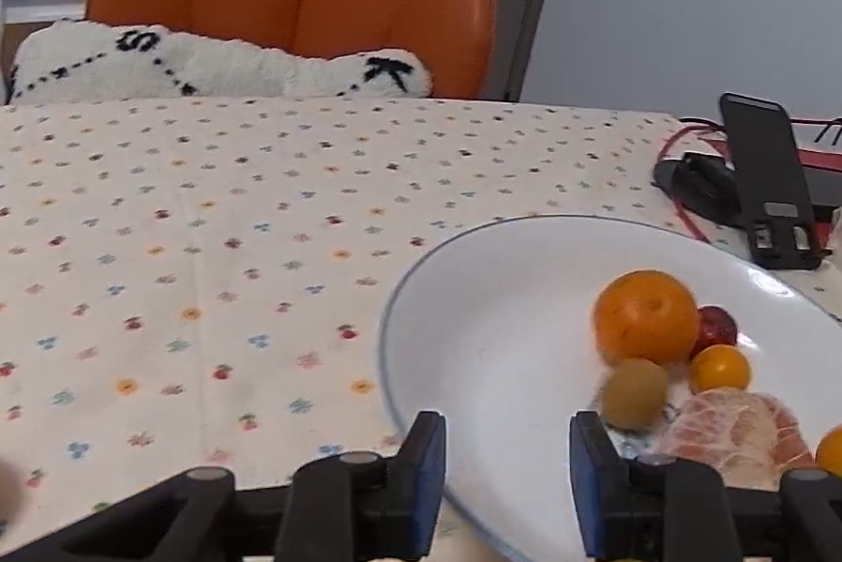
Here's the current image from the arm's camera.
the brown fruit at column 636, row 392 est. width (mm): 25
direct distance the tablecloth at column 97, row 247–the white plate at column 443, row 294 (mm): 167
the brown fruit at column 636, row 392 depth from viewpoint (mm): 247
